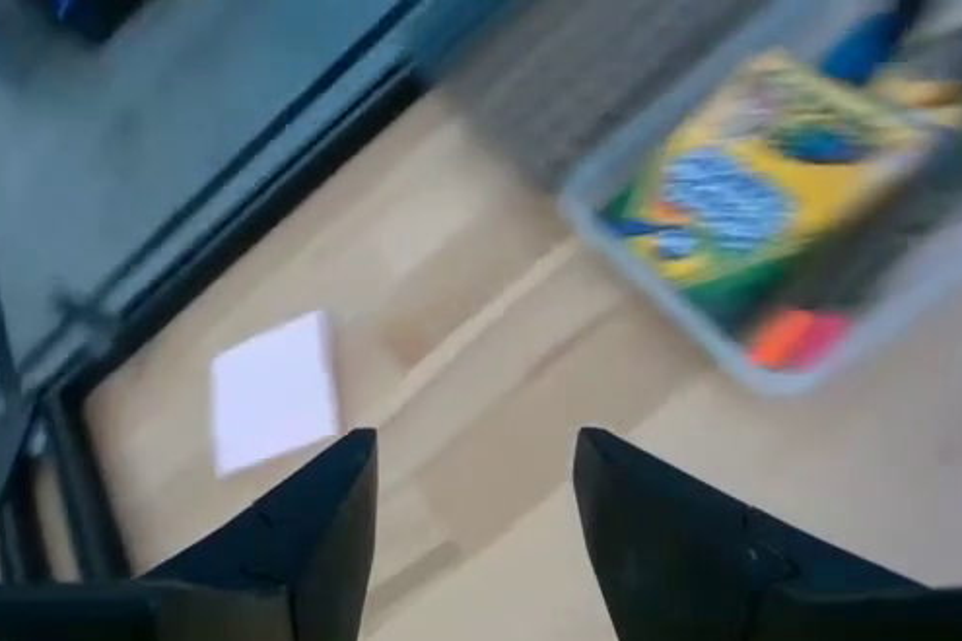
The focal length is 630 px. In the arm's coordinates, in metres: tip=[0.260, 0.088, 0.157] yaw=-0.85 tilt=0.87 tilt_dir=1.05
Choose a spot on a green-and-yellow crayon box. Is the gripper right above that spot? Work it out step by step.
Green-and-yellow crayon box: at (791, 148)
Going straight down, the gripper lands at: (594, 579)
Offset right in the image ≈ 0.100 m
Offset up in the image ≈ 0.148 m
Image right, in the arm's axes = (cos(yaw), sin(yaw)) = (cos(-0.85), sin(-0.85)) = (0.660, -0.751)
Image up, in the arm's axes = (-sin(yaw), cos(yaw)) = (0.751, 0.660)
Move = offset right × image right + offset up × image up = 0.100 × (0.660, -0.751) + 0.148 × (0.751, 0.660) = (0.177, 0.023) m
Goal = tip + move = (0.260, 0.088) + (0.177, 0.023) = (0.437, 0.111) m
Length of the move = √(0.177² + 0.023²) = 0.178 m
Lined up (within 0.02 m)? 0.178 ≥ 0.02, so no
